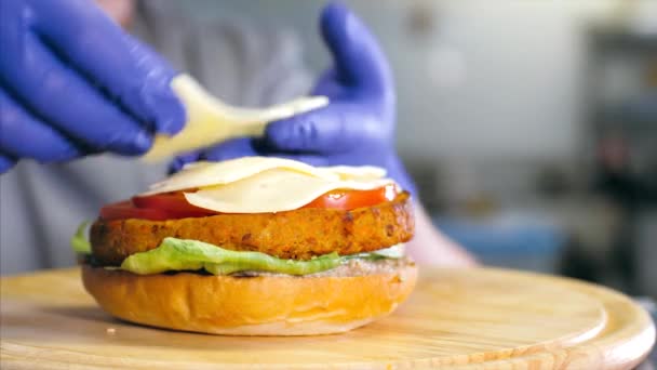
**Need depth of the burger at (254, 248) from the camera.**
About 416 mm.

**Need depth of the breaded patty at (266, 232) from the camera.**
Around 416 mm.

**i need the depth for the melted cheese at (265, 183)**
It's 435 mm away.

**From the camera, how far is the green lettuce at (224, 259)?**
About 412 mm.

